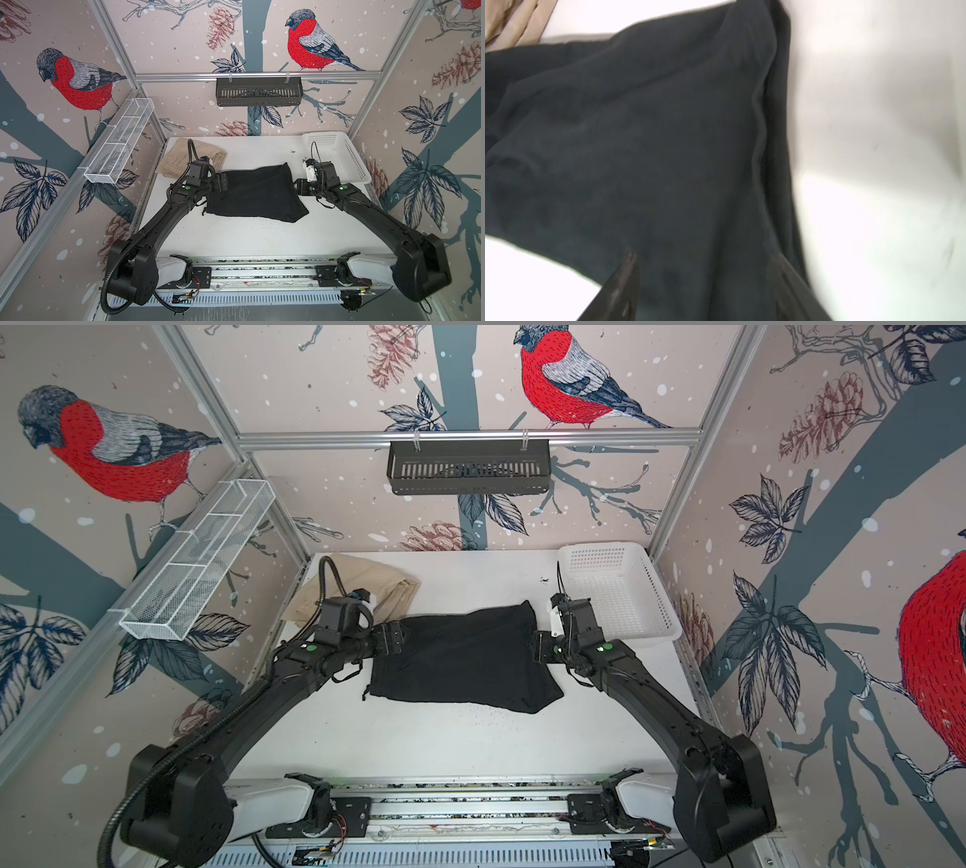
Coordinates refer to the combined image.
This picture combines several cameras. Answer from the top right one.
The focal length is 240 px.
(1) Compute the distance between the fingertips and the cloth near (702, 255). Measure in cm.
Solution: 12.9 cm
